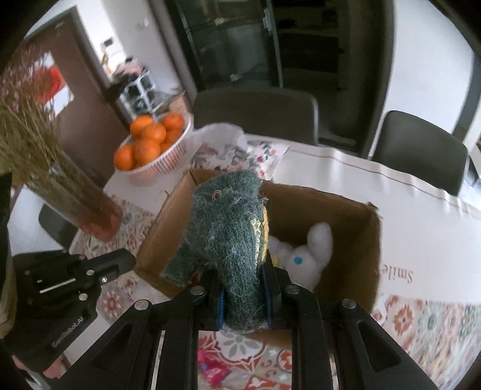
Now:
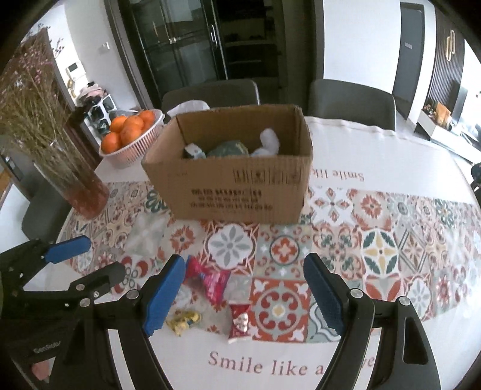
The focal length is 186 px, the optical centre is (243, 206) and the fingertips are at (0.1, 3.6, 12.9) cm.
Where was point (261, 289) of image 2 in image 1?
[256, 385]
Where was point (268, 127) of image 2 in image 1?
[323, 222]
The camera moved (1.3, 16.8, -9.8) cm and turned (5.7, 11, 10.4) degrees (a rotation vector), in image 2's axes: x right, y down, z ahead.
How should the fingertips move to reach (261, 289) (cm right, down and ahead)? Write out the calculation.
In image 1: (256, 385)
Lens distortion: too large to triangulate
Depth ≈ 26.4 cm
Right of the camera ≈ 2.7 cm
Down from the camera ≈ 12.7 cm
From the fingertips = (right, down, depth) - fingertips = (2.7, 12.7, 26.4) - (0.1, 3.6, 12.9) = (2.6, 9.1, 13.5) cm
Would closing now pinch that exact spot? no
